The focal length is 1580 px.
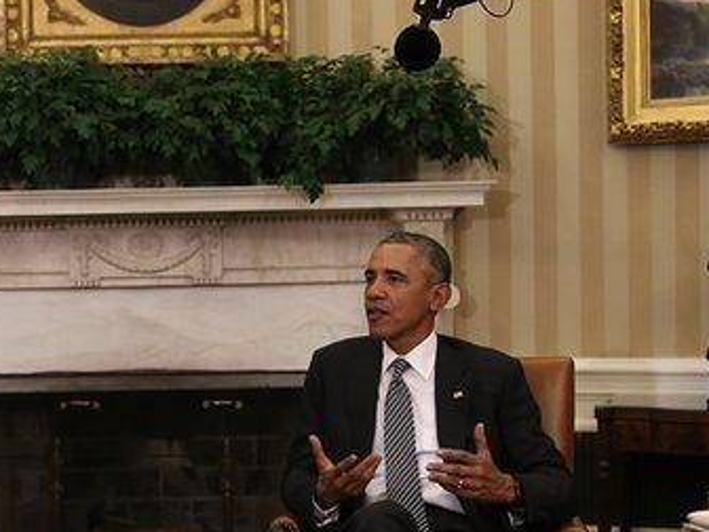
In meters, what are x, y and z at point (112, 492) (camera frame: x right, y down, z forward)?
(-0.86, 0.81, 5.57)

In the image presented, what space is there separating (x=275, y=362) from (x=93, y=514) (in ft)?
2.84

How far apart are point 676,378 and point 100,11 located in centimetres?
251

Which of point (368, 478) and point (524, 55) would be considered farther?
point (524, 55)

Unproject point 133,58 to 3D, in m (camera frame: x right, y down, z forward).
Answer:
(-0.82, -0.78, 5.86)

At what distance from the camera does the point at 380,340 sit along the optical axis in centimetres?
397

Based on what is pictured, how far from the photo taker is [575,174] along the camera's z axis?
238 inches

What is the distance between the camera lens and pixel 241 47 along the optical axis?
5895 millimetres

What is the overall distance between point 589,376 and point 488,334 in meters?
0.40

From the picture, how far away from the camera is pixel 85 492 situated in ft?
18.2

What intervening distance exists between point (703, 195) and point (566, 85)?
0.63 m

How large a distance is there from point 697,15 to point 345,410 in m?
2.66

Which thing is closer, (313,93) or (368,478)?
(368,478)

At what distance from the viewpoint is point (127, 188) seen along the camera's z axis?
5.53 meters

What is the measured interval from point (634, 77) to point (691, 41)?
229mm

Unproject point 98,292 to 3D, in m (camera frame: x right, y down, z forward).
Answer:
(-0.93, 0.10, 5.70)

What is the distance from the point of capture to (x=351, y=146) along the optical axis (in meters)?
5.63

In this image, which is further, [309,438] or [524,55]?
[524,55]

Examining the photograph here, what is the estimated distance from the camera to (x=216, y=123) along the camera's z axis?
5.41 meters

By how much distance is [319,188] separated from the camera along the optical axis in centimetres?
548

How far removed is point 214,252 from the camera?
5727mm
